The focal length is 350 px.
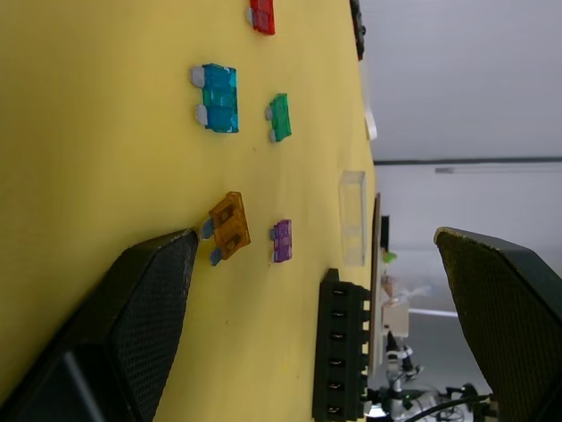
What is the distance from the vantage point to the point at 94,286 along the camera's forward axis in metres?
0.064

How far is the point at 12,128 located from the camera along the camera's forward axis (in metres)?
0.052

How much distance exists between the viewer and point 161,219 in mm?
85

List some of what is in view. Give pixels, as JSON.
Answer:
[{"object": "clear cover", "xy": [351, 217]}]

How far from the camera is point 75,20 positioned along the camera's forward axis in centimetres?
6.2

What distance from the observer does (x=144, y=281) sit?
66mm

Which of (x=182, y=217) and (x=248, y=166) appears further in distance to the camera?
(x=248, y=166)

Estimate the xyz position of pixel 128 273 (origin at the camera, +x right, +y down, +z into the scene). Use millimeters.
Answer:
(-29, 12, 66)

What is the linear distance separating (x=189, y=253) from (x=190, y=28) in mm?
62

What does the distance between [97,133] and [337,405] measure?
23.2 centimetres

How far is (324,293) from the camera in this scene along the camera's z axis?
0.823 feet

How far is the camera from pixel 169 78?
0.288ft

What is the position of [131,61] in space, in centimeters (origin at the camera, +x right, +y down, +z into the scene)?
(-3.3, -3.3, 7.5)

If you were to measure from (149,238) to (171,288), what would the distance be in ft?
0.041

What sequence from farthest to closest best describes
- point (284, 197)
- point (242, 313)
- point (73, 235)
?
point (284, 197), point (242, 313), point (73, 235)

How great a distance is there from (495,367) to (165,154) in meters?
0.087

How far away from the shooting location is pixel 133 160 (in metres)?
0.076

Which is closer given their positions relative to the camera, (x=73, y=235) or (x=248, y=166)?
(x=73, y=235)
